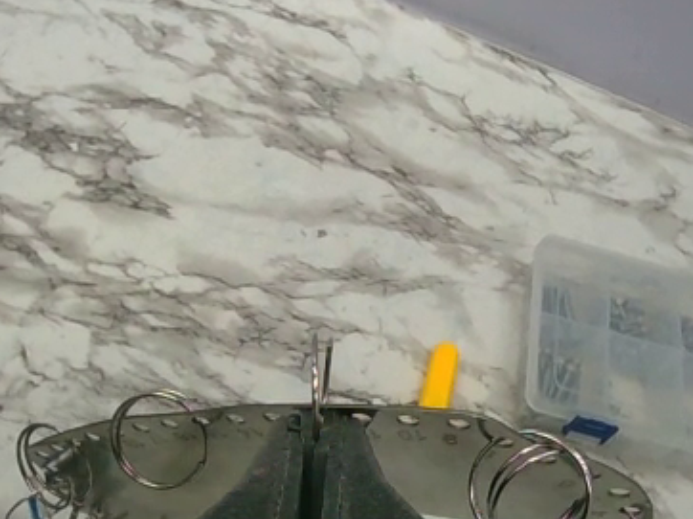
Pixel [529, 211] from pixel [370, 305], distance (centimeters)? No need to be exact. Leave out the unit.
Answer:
17
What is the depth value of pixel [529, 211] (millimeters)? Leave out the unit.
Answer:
592
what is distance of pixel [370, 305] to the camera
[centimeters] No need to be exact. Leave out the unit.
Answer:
51
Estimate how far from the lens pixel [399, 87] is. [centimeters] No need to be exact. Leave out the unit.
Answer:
65
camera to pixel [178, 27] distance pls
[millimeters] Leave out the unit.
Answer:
637
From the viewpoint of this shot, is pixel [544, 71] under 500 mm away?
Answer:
Nope.
